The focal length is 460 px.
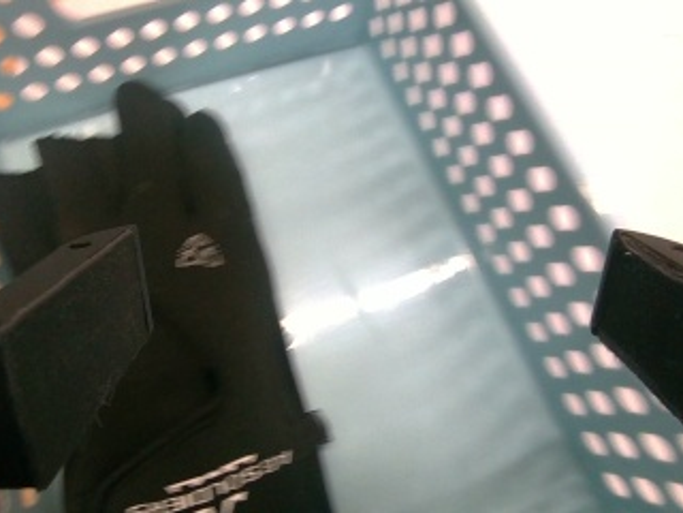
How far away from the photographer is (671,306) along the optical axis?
0.070m

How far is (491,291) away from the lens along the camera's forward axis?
20.7cm

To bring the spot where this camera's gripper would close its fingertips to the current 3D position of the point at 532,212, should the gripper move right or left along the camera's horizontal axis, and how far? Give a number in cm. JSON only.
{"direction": "right", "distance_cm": 5.8}

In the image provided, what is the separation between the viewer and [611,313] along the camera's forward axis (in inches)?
3.29

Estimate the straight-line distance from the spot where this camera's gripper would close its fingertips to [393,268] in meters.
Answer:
0.099

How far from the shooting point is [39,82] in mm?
203

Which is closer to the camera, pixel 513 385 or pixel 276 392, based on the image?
pixel 276 392

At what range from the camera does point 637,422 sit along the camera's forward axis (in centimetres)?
14.8

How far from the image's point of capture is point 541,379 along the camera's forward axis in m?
0.192

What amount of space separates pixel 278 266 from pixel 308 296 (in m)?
0.019

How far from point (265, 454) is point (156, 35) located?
18.2cm

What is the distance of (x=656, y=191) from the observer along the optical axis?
0.783 feet

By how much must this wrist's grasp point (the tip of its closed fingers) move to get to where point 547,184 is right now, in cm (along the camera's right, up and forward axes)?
(5.8, 2.6, 4.2)

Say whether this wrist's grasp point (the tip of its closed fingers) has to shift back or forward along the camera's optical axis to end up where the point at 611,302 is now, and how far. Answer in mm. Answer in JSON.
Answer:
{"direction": "back", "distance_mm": 28}

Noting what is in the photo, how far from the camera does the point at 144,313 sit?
0.086 m

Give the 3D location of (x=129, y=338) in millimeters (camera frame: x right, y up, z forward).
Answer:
(-38, -15, 82)

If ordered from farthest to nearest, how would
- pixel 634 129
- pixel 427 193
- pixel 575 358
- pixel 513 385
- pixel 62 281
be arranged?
pixel 634 129 → pixel 427 193 → pixel 513 385 → pixel 575 358 → pixel 62 281

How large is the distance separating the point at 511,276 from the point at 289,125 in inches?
4.98

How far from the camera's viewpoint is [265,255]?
0.658 feet

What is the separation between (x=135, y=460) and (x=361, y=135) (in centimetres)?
16.8

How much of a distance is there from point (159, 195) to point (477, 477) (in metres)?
0.166

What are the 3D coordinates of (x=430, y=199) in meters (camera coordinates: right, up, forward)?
(0.043, 0.027, 0.223)

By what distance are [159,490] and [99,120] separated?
0.172 meters

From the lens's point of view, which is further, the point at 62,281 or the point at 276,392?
the point at 276,392

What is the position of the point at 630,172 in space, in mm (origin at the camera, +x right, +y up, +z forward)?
(152, 44, 241)

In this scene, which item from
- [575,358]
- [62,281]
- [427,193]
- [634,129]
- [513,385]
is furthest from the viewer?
[634,129]

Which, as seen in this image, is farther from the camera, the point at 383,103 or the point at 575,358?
the point at 383,103
